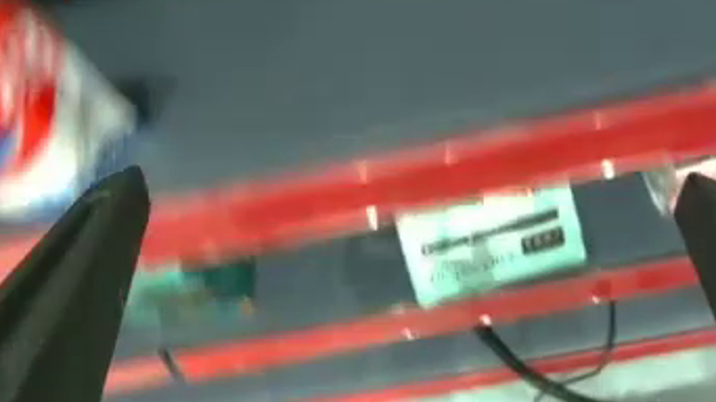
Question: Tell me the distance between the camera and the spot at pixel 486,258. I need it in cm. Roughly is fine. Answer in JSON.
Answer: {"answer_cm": 69}

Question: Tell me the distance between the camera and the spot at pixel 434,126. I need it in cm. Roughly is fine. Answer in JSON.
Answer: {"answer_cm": 33}

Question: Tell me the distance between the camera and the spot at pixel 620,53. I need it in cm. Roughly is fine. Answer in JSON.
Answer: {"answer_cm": 33}

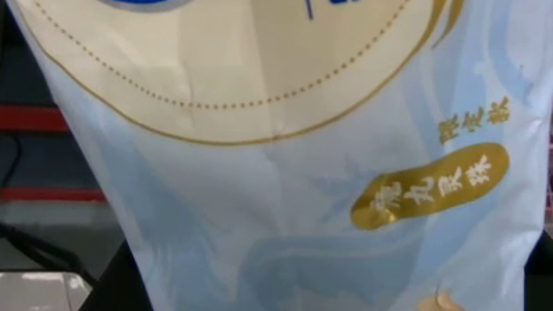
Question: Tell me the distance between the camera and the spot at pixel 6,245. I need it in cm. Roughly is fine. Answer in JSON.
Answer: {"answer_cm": 107}

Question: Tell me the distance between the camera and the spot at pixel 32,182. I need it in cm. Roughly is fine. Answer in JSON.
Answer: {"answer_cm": 104}

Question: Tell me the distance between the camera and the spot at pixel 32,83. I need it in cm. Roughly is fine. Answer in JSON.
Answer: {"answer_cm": 69}

